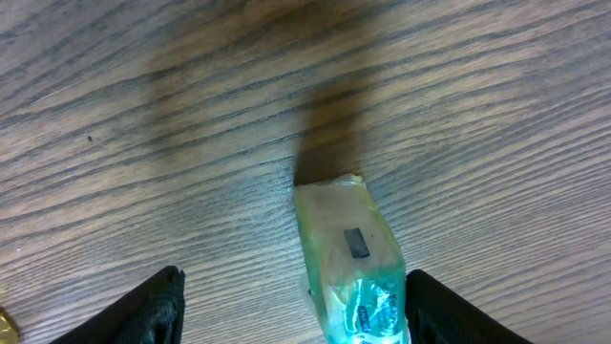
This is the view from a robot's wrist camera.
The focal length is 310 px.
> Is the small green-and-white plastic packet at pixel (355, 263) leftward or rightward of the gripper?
right
